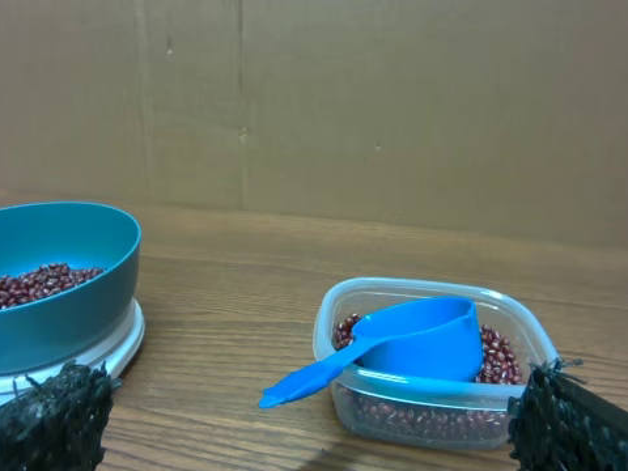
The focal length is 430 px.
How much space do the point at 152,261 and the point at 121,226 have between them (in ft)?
0.46

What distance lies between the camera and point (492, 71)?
1.725ft

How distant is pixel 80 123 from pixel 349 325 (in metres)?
0.53

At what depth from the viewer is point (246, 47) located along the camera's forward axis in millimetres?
552

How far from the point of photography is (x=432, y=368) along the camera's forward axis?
0.26 m

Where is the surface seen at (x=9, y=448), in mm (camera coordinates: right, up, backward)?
(-47, -33, -66)

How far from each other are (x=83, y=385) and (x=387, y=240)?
1.693 feet

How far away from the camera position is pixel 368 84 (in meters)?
0.55

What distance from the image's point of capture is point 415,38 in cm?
52.2

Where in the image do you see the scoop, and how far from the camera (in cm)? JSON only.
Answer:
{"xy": [390, 343], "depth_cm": 25.8}

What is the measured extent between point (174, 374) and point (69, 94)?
1.559 ft

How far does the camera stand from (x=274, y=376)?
0.34m

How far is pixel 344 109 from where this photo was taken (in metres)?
0.57

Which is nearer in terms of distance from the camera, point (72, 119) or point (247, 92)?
point (247, 92)

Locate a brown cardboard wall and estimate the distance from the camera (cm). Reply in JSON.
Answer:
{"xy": [428, 106], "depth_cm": 55.4}

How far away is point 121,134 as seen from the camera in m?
0.62

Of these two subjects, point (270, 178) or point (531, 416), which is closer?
point (531, 416)

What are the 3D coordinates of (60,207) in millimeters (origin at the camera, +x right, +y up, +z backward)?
(-225, 25, -376)

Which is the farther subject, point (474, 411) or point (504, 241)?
point (504, 241)
